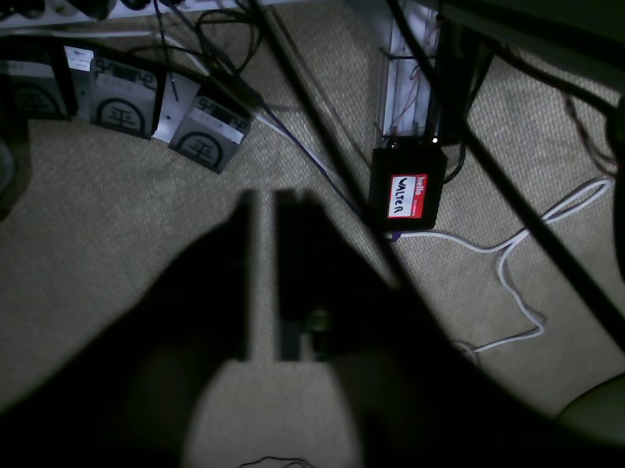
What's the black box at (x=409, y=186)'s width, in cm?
About 10.2 cm, judging by the image.
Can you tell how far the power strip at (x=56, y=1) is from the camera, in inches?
That's 16.5 in.
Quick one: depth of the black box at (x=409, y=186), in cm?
It's roughly 58.5 cm from the lens.
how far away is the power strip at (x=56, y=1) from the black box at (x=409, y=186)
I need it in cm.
The distance is about 49.2 cm.
